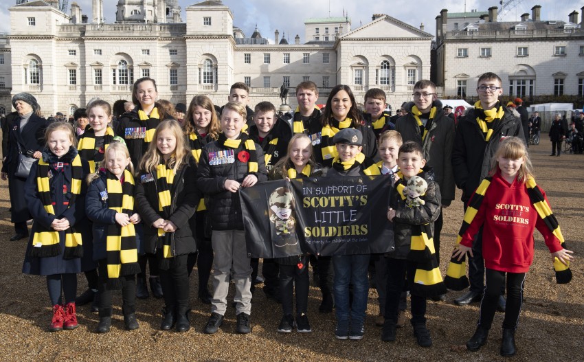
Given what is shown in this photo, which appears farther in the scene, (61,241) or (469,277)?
(469,277)

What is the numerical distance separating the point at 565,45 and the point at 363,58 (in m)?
25.5

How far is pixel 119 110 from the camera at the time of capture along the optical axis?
655 cm

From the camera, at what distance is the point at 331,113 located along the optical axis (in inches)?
201

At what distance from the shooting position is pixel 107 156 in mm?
4484

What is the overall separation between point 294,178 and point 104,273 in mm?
1982

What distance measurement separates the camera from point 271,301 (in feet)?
17.3

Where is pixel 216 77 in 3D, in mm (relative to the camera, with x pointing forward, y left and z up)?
(61219, 9725, 13201)

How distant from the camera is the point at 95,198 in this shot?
4.46 meters

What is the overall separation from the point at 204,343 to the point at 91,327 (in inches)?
46.9

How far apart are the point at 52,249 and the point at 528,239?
4218mm

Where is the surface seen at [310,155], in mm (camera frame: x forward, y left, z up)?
(4629, -176, 246)

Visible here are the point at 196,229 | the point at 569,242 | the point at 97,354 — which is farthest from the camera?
the point at 569,242

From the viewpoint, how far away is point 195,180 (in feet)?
15.3

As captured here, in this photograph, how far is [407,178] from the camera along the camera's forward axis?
4.35m

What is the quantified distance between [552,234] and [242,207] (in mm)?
2679

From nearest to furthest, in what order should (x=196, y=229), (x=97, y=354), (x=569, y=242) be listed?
1. (x=97, y=354)
2. (x=196, y=229)
3. (x=569, y=242)

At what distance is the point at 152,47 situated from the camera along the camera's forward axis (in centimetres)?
6125

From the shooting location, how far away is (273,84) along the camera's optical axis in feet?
214

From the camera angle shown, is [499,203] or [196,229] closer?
[499,203]

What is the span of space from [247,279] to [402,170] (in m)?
1.78

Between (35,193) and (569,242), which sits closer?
(35,193)

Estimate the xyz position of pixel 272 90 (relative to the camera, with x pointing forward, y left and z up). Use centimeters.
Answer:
(6184, 253, 1174)
